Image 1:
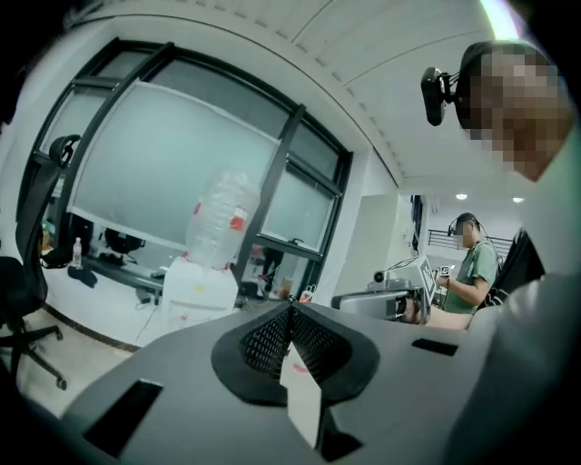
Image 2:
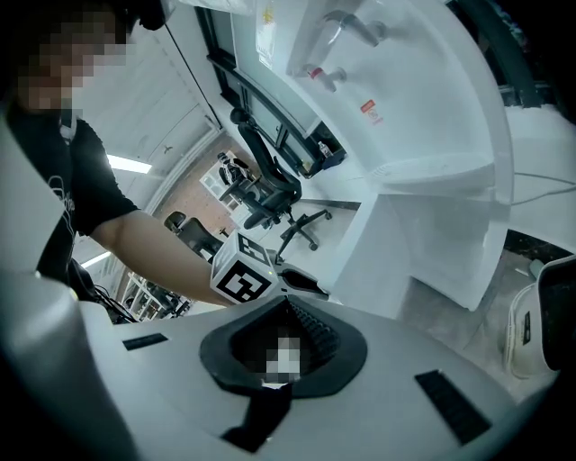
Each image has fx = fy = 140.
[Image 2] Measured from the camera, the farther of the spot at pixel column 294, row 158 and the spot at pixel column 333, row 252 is the spot at pixel column 294, row 158.
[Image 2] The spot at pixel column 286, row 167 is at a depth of 7.4 ft.
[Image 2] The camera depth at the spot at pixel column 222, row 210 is 10.1 ft.
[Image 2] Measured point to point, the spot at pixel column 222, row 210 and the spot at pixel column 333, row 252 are 9.6 ft apart.
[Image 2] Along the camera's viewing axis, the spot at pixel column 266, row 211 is 3.3 ft out.
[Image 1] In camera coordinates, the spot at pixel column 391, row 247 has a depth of 3.5 ft.
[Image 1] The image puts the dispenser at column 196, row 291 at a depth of 1.5 ft.
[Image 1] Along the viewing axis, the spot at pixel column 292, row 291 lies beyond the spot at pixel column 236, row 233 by 3.7 ft.
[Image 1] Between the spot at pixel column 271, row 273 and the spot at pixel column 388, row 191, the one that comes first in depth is the spot at pixel column 271, row 273.
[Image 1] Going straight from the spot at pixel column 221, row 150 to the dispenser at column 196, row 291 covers 3.6 ft.
